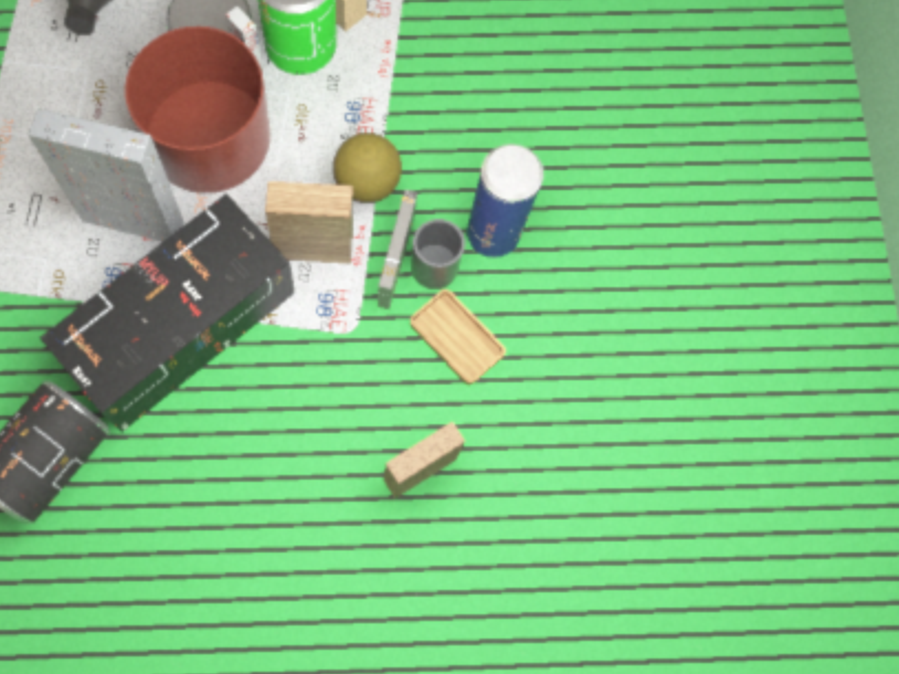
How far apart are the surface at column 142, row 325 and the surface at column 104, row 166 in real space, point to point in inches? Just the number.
5.4
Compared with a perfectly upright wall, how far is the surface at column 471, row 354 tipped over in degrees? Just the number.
90
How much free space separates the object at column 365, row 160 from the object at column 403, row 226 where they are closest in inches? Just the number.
0.6
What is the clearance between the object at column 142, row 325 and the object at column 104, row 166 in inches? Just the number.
0.9
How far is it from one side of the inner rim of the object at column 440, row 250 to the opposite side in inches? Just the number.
1.6
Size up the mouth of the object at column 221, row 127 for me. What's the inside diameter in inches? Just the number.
4.8
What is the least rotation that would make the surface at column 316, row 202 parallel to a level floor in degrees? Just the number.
1
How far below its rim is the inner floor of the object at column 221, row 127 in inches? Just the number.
3.5
